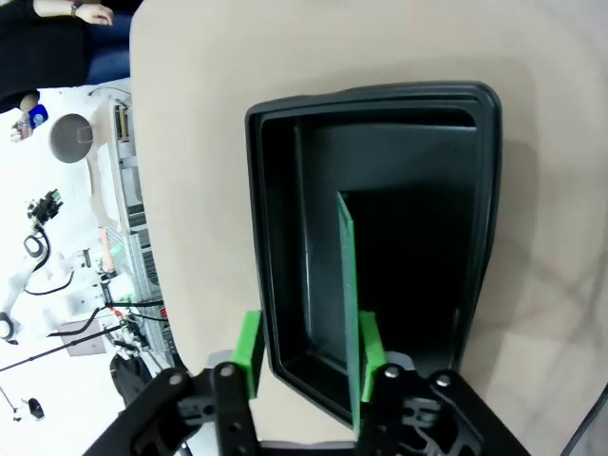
sensor-to-surface at (225, 409) distance: 9 centimetres
estimated depth of the tray at (381, 95): 12 centimetres
d(the surface at (31, 332), the tray at (381, 95)): 163 centimetres
the surface at (508, 192) distance from viewpoint: 12 centimetres
sensor-to-surface at (481, 378) distance: 15 centimetres
Distance (the surface at (508, 192), the surface at (325, 203)): 11 centimetres
